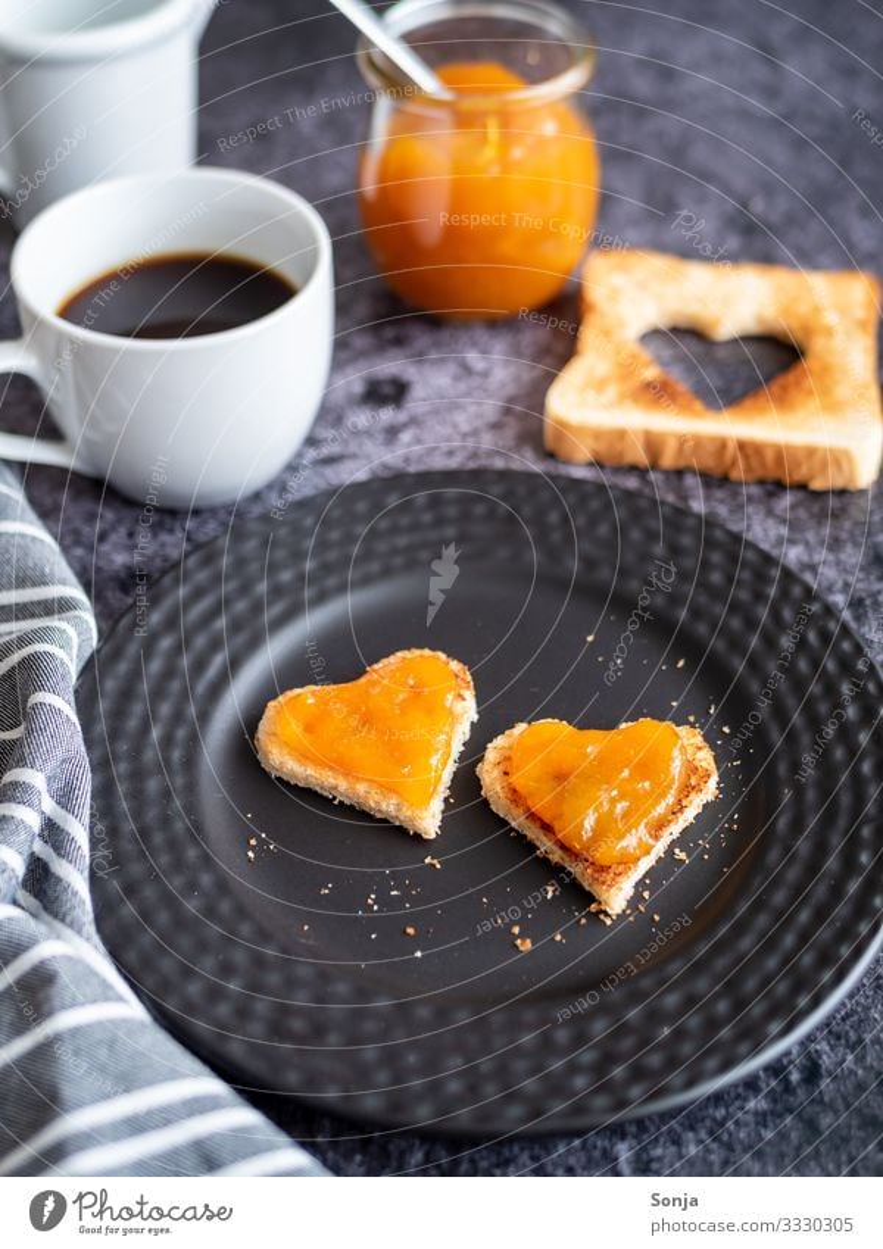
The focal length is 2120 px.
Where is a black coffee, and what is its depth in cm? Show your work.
Pixel: (177, 297)
Opposite edges: (59, 309), (292, 286)
Apparent size = √((292 − 59)² + (309 − 286)²) = 234 px
Actual size ≈ 6.6 cm
Depth = focal length × actual size ÷ apparent size = 2120 × 6.6 ÷ 234 = 59.8 cm
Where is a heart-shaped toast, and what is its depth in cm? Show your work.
Pixel: (599, 796)
Opposite edges: (481, 787), (708, 799)
Apparent size = √((708 − 481)² + (799 − 787)²) = 227 px
Actual size ≈ 5.4 cm
Depth = focal length × actual size ÷ apparent size = 2120 × 5.4 ÷ 227 = 50.4 cm
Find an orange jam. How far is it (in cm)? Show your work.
Pixel: (479, 194)
Opposite edges: (440, 312), (520, 80)
Apparent size = √((520 − 440)² + (312 − 80)²) = 245 px
Actual size ≈ 7.3 cm
Depth = focal length × actual size ÷ apparent size = 2120 × 7.3 ÷ 245 = 63.2 cm
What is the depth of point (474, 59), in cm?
65.5
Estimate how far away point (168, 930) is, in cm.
49.4
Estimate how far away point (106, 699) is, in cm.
53.8
